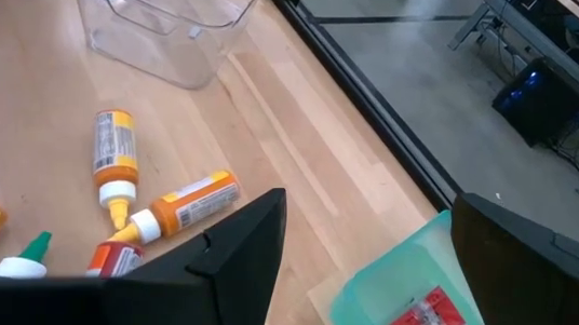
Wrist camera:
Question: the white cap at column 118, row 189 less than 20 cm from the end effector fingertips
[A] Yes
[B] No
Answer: B

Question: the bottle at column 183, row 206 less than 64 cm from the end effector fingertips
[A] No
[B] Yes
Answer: B

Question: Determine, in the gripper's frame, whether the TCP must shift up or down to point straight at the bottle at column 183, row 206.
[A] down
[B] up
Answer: A

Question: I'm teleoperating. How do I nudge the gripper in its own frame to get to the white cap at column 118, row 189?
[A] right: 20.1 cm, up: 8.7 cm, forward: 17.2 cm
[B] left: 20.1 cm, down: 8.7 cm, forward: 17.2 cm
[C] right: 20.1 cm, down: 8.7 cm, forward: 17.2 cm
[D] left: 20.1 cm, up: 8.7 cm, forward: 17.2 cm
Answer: B

